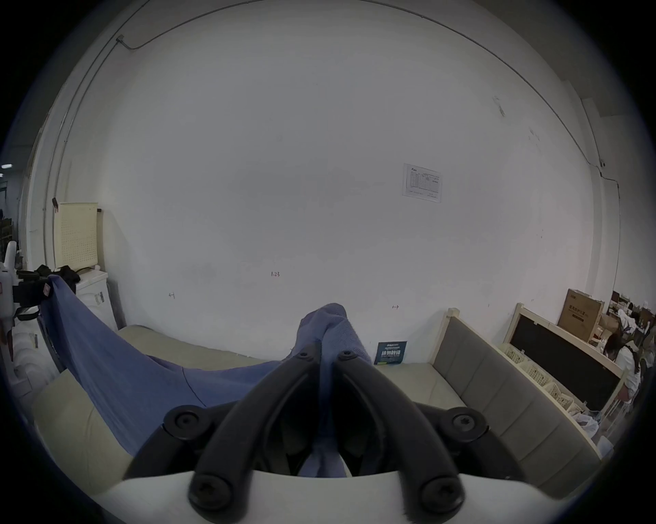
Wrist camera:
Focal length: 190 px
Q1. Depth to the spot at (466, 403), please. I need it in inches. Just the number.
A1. 21.9

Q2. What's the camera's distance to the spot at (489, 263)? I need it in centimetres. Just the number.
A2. 93.2

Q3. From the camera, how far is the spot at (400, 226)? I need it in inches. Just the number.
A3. 34.2

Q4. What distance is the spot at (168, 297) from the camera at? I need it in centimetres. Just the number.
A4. 86.9

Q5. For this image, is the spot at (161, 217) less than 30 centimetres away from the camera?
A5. nope

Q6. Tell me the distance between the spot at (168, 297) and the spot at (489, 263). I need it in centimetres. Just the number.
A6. 194.3

